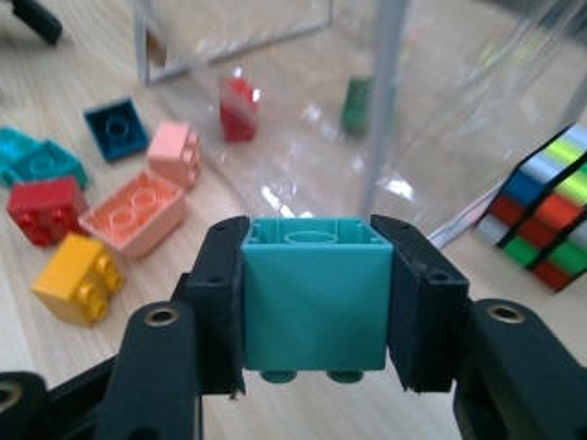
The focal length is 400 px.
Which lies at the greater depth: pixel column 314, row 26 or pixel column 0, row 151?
pixel column 314, row 26
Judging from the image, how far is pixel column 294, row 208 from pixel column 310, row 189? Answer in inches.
0.8
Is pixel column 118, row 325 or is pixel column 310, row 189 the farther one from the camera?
pixel column 310, row 189
